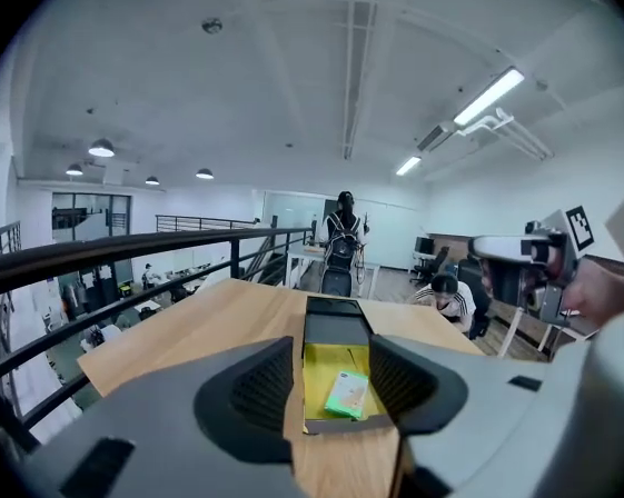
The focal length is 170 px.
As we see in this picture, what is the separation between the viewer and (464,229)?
3.089 metres

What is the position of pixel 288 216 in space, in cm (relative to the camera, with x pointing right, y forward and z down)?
(-87.7, 622.7, -122.8)

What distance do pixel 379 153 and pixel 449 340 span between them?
516.9 cm

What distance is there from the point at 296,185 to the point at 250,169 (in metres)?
1.694

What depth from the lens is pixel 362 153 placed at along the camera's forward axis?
15.162 feet

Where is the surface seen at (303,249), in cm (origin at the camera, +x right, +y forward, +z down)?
(-13.0, 243.6, 0.7)

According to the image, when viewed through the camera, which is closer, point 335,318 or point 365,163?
point 335,318

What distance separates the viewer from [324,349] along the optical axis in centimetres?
43.7

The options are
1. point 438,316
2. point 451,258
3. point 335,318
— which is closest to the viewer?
point 335,318

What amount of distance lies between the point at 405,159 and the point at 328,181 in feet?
8.100

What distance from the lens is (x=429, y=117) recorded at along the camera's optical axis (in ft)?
7.337

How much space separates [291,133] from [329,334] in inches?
195.70

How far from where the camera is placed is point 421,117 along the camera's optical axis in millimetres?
2340

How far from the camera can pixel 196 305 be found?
23.81 inches

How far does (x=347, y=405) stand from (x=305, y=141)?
545.2cm

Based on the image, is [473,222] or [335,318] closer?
[335,318]

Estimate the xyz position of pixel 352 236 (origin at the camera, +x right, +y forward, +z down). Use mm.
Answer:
(401, 1652, -131)

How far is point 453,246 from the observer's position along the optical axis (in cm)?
346.6

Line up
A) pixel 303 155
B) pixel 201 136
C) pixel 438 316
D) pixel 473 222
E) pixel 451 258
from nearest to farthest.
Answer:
1. pixel 438 316
2. pixel 473 222
3. pixel 451 258
4. pixel 201 136
5. pixel 303 155

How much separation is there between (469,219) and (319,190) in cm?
432.7

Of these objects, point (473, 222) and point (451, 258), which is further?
point (451, 258)

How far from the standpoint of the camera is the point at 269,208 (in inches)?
249.40

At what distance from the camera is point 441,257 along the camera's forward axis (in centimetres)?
364.3
